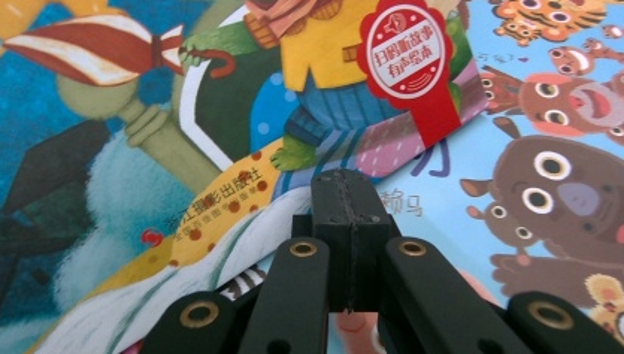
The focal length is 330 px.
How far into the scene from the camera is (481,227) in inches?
4.20

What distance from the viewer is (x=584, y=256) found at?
0.325 feet

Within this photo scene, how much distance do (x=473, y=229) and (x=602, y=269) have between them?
0.04 meters

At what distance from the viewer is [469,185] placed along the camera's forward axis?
0.375 feet

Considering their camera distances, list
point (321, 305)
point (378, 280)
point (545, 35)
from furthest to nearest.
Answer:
point (545, 35) > point (378, 280) > point (321, 305)

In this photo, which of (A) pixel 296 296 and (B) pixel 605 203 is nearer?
(A) pixel 296 296

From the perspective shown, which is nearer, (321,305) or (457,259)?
(321,305)

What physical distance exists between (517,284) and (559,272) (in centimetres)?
1.3

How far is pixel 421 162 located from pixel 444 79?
31mm

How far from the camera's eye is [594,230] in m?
0.10

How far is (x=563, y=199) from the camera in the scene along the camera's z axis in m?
0.11

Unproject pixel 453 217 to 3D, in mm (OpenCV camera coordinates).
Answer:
(48, 14, 109)

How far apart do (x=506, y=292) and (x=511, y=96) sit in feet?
0.26

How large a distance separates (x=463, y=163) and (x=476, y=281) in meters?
0.04

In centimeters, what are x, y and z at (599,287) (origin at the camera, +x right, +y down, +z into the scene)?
(8.4, 3.2, 9.4)

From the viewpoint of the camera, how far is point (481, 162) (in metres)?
0.12

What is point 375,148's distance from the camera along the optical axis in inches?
4.59

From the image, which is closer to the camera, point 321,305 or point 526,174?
point 321,305

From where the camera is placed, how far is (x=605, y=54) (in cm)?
13.8

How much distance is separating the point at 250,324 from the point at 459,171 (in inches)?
3.80

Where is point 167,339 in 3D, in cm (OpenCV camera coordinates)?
(-2.2, 2.4, 4.8)

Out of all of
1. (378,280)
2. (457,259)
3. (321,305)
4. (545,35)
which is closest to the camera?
(321,305)

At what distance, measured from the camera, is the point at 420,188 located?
11.6cm
